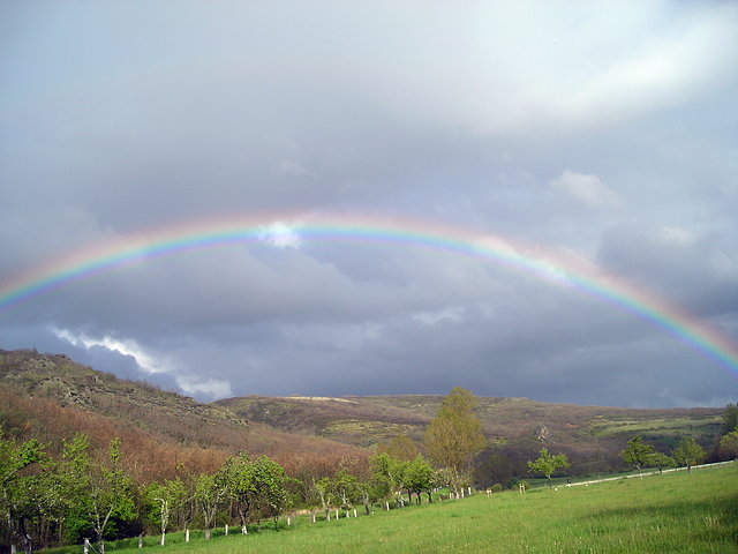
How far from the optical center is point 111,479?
4725 centimetres

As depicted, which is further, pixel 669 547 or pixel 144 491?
pixel 144 491

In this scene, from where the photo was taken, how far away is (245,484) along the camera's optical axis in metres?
59.8

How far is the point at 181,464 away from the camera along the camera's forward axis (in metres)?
74.9

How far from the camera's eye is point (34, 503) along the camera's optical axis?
132 feet

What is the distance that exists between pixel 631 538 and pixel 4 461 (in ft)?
158

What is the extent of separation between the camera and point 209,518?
56719 mm

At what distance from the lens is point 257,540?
43.2 m

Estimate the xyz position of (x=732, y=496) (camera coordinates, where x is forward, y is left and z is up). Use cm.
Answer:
(2998, -2233, -1348)

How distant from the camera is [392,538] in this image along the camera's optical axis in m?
33.1

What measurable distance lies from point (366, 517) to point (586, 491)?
99.4 ft

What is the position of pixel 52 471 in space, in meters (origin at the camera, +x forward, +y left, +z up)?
(46.81, 30.33, -18.62)

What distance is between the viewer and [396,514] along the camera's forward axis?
220ft

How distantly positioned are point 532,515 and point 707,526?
68.6 feet

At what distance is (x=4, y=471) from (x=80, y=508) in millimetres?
12578

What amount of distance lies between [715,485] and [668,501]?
13.1m

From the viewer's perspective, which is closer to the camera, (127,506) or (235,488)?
(127,506)

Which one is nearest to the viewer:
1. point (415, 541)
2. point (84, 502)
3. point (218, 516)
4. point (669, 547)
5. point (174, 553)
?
point (669, 547)

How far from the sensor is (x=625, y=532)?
72.0 feet

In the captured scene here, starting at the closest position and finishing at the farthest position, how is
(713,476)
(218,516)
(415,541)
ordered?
(415,541) < (713,476) < (218,516)

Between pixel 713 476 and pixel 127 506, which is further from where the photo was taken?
pixel 713 476

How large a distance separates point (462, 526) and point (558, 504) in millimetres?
15979

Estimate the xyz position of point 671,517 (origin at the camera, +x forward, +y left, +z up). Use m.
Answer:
(24.91, -15.43, -12.26)
